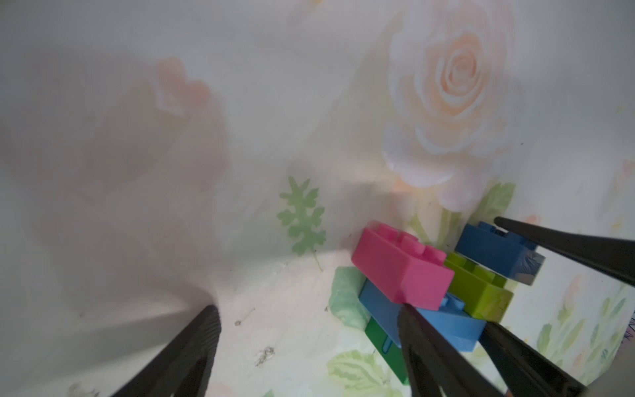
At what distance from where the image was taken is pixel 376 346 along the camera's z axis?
0.129m

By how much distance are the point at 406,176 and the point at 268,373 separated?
12.0 cm

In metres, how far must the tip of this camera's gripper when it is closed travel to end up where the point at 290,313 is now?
0.021

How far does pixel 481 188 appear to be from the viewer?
0.147 meters

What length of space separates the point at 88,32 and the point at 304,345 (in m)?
0.146

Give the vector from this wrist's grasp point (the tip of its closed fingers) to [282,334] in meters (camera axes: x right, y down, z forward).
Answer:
(-0.014, 0.017, 0.018)

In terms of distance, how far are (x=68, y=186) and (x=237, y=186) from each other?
0.165 feet

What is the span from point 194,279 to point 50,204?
50 mm

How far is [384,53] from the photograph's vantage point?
0.327 feet

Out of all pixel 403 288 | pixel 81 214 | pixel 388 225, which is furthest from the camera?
pixel 388 225

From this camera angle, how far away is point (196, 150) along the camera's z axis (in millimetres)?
80

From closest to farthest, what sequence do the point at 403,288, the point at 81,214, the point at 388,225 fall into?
the point at 81,214
the point at 403,288
the point at 388,225

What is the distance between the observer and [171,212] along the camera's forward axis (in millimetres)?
82

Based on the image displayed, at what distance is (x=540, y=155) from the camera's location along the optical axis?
6.47 inches

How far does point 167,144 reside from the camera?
77 millimetres

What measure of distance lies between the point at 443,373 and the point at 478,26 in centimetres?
15.0

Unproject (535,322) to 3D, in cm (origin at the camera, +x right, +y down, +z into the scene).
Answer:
(23.1, 12.5, 22.7)

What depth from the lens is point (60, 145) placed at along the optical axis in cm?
6.7

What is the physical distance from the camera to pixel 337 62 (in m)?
0.093

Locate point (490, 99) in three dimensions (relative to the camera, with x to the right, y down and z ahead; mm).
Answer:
(107, -51, 132)

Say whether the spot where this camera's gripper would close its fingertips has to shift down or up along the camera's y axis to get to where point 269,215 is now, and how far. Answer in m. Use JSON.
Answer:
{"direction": "up", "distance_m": 0.041}

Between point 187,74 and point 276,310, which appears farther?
point 276,310

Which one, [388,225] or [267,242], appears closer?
[267,242]

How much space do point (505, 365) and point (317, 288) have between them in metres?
0.113

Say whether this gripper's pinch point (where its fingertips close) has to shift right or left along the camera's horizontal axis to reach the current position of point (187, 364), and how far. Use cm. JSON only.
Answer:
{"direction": "left", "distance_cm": 3.8}

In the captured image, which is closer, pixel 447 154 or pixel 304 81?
pixel 304 81

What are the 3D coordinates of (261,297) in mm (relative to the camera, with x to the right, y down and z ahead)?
(-23, 46, 104)
